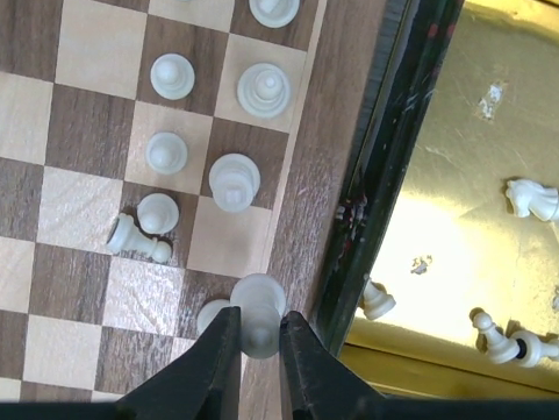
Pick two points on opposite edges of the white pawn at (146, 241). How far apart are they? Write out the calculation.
True size ≈ 2.3 cm
Opposite edges: (112, 232), (171, 249)
Size in the image = √((171 - 112)² + (249 - 232)²) = 61 px
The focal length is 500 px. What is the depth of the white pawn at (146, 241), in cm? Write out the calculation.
Depth = focal length · true size / size in the image = 500 · 2.3 / 61 = 18.9 cm
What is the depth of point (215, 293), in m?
0.210
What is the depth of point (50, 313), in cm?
20.6
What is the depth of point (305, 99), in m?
0.193
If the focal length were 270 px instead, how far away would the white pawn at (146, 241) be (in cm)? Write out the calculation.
Depth = focal length · true size / size in the image = 270 · 2.3 / 61 = 10.2 cm
